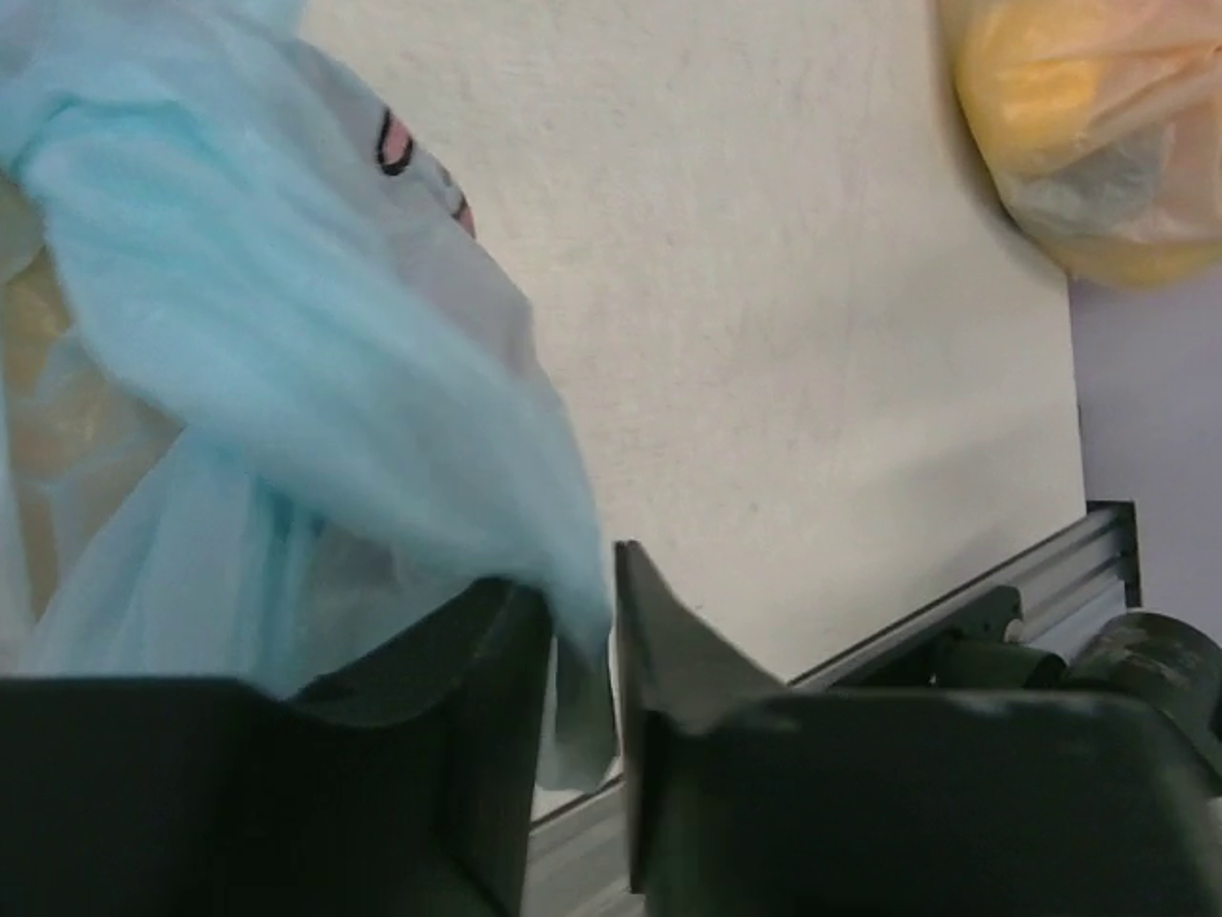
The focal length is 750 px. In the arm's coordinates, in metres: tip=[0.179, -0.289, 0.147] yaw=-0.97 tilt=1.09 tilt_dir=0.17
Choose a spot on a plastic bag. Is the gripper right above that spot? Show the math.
Plastic bag: pixel (1093, 96)
Spot straight below the gripper: (356, 533)
Offset right in the picture ≈ 0.371 m
Offset up in the picture ≈ 0.238 m
Picture right, in the arm's axes = (cos(yaw), sin(yaw)) = (cos(-0.97), sin(-0.97)) = (0.565, -0.825)
Picture up, in the arm's axes = (-sin(yaw), cos(yaw)) = (0.825, 0.565)
Move = offset right × picture right + offset up × picture up = 0.371 × (0.565, -0.825) + 0.238 × (0.825, 0.565) = (0.406, -0.172) m
New position = tip + move = (0.179, -0.289) + (0.406, -0.172) = (0.585, -0.461) m
Length of the move = √(0.406² + (-0.172)²) = 0.441 m
Lined up (within 0.02 m)? 0.441 ≥ 0.02, so no
